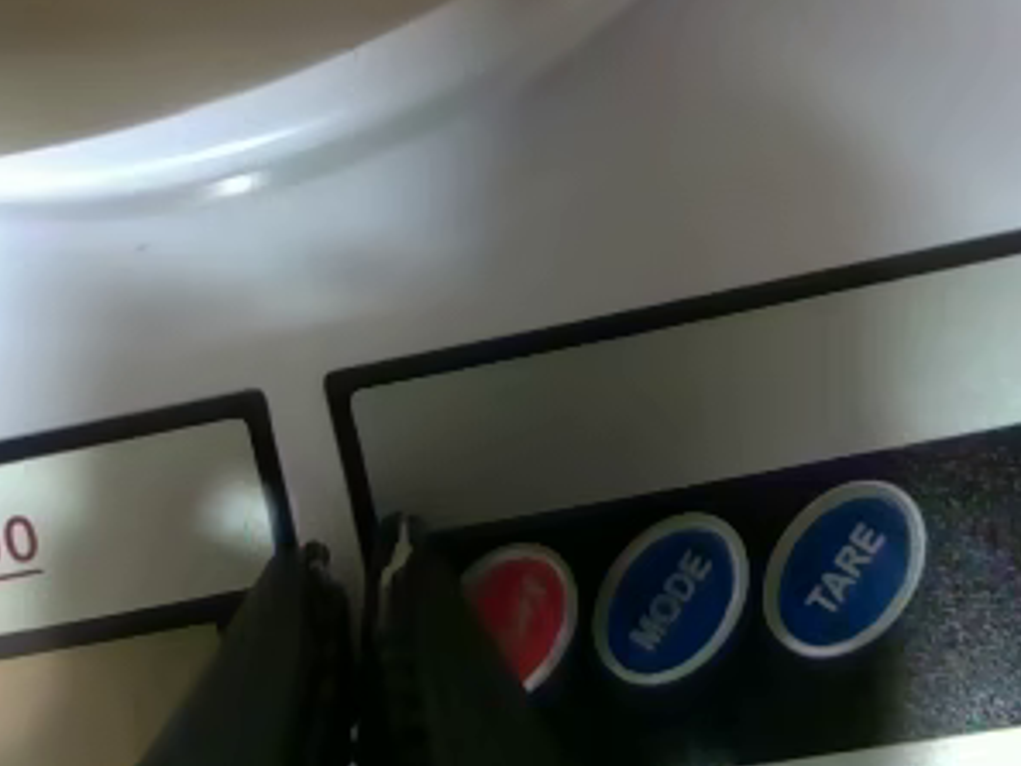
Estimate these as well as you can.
How far should the jaws open to grab the blue TARE button located at (847, 565) in mm? Reply in plain English.
Answer: That'd be about 10 mm.
Using depth, how far is the white scale located at (840, 176) from the blue TARE button located at (847, 565) in mm? Reply in plain English.
Answer: About 32 mm apart.
How far is the blue TARE button located at (847, 565) from me, looking through this camera in mm? Reply in plain English.
Answer: About 90 mm.
How long do you think the blue TARE button located at (847, 565) is in mm? Reply in plain English.
Answer: Roughly 15 mm.
distance from camera to the white scale located at (840, 176) in mm? Reply in plain English.
Answer: It's about 92 mm away.
